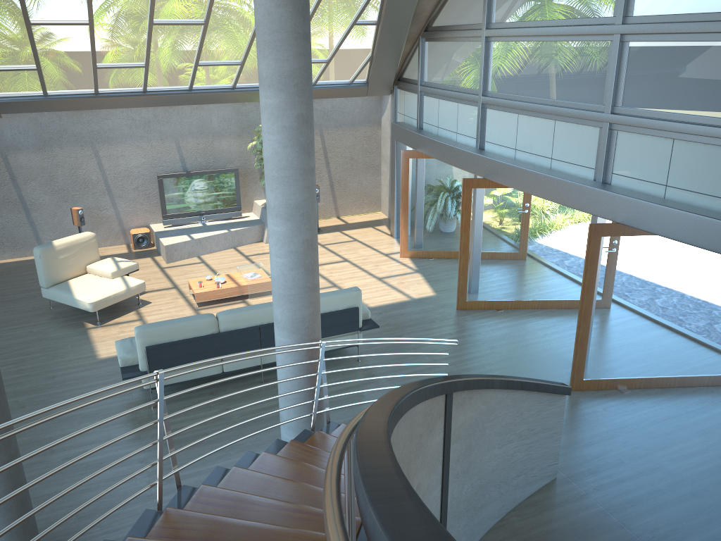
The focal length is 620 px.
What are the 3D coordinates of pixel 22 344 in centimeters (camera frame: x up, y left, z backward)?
(-99, 453, -836)

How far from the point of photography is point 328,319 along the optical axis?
7.45 meters

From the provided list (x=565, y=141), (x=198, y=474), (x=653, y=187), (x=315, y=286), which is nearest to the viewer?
(x=315, y=286)

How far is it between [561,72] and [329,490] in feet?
22.8

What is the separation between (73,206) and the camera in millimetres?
11853

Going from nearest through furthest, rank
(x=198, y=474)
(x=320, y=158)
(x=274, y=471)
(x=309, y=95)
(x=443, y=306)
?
(x=274, y=471), (x=309, y=95), (x=198, y=474), (x=443, y=306), (x=320, y=158)

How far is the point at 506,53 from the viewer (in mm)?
8228

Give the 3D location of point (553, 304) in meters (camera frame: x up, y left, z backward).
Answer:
(-0.51, -2.87, -9.27)

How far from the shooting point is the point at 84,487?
5.66 meters

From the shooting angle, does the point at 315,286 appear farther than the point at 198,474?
No

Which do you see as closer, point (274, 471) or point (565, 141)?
point (274, 471)

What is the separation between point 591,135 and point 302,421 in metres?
4.48

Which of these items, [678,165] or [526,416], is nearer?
[526,416]

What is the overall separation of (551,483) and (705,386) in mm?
2787

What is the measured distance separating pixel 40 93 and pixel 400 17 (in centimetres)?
585

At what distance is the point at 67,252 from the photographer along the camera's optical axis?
9345 millimetres

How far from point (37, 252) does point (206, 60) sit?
3.94m

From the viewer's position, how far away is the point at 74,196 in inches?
465

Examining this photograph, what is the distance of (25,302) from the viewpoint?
9.73 metres

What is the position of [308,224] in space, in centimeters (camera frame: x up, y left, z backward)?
(35, 39, -467)

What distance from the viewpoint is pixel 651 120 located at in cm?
615

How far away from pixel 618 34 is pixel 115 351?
701 cm

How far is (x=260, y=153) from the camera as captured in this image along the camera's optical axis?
12.4 m
